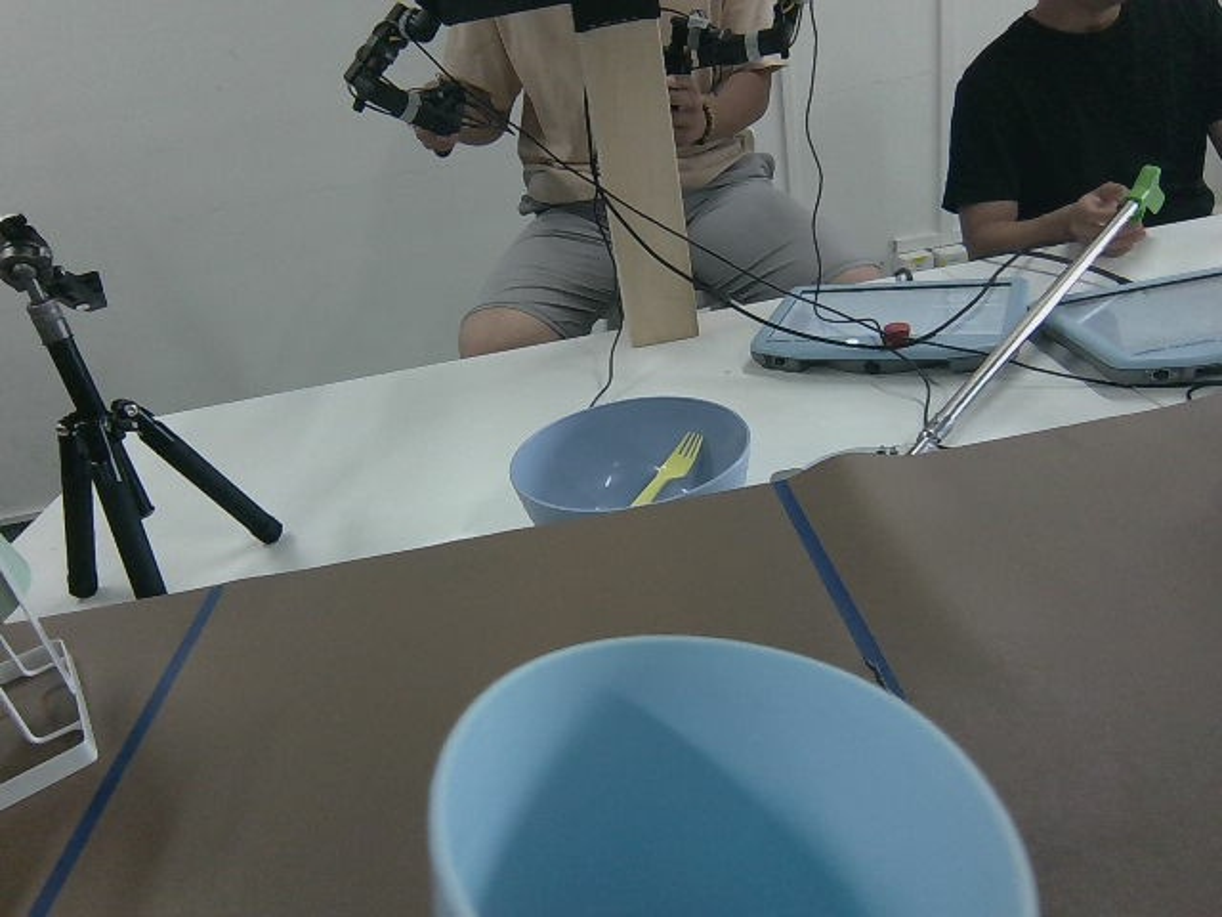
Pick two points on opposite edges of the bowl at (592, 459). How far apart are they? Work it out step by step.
Real span ~ 19.5 cm
Edge pixels: (510, 476), (748, 431)
Span in pixels = sqrt((748 - 510)**2 + (476 - 431)**2) = 242 px
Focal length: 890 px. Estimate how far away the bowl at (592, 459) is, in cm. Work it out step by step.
Distance from the camera = focal length * real span / span in pixels = 890 * 19.5 / 242 = 71.7 cm
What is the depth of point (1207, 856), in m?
0.327
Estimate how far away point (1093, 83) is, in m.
1.461
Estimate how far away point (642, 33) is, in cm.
102.5
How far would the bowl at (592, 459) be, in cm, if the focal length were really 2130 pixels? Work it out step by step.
Distance from the camera = focal length * real span / span in pixels = 2130 * 19.5 / 242 = 171.6 cm
